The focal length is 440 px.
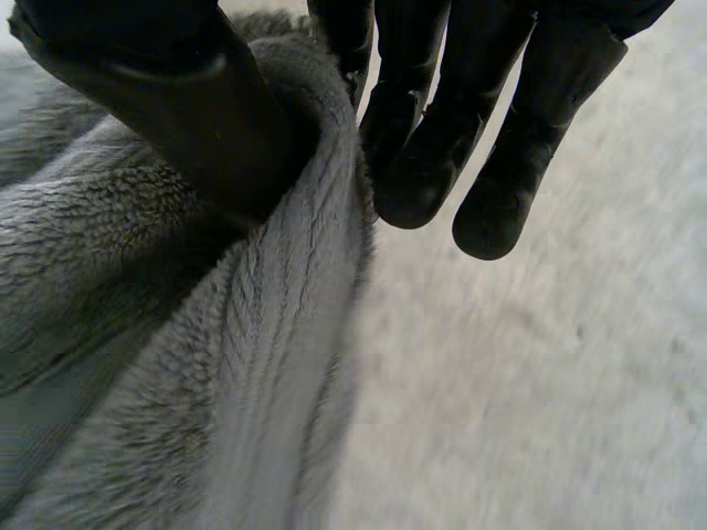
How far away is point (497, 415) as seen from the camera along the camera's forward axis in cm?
50.8

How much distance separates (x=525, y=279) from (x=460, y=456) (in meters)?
0.224

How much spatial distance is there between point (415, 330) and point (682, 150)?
15.26 inches

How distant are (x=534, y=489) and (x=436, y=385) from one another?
153mm

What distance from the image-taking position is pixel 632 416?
48.0cm

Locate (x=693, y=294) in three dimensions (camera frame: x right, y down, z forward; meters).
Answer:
(0.391, 0.038, 0.491)

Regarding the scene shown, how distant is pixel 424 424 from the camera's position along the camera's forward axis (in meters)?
0.523

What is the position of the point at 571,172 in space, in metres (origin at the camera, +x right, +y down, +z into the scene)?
(0.276, -0.110, 0.538)

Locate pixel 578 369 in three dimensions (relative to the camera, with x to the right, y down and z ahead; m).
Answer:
(0.265, 0.125, 0.500)

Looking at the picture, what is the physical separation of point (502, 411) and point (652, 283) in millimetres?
229

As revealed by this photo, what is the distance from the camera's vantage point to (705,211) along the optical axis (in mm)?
504

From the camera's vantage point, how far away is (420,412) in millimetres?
528

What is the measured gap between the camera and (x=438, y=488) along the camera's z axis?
0.503m

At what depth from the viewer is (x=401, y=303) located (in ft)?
1.801

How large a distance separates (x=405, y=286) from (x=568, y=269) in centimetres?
19.5

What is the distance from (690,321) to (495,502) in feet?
0.988

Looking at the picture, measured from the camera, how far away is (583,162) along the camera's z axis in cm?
53.7

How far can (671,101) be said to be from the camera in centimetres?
53.1
